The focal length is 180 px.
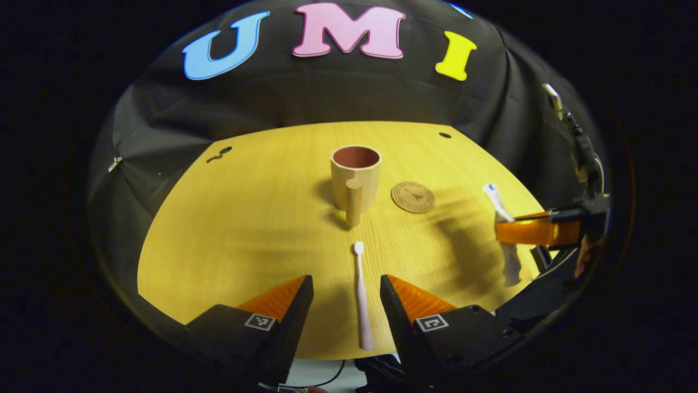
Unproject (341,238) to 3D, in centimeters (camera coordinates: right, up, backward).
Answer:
(-1.2, -6.7, -26.4)

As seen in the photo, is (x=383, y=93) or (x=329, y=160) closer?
(x=329, y=160)

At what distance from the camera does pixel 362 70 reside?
0.42 meters

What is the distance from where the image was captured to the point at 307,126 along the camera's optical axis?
585 millimetres

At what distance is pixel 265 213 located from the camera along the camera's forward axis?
0.973 feet

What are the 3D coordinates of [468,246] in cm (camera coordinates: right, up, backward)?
(20.7, -9.2, -23.9)

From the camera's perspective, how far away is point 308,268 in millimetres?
225

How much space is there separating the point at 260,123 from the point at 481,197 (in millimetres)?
746

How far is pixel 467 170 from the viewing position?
1.304ft

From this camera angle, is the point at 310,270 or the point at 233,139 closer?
the point at 310,270

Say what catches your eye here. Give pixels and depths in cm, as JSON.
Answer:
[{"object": "pale pink toothbrush", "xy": [361, 297], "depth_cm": 18.8}, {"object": "round cork coaster", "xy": [413, 197], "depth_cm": 32.3}]

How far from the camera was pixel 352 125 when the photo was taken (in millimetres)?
590

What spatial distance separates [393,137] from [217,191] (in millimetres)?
537

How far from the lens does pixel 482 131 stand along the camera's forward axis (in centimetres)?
64.6

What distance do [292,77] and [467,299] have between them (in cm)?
74.5

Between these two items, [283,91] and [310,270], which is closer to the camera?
[310,270]

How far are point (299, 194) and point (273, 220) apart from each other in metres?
0.08

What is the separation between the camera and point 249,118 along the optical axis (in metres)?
0.50
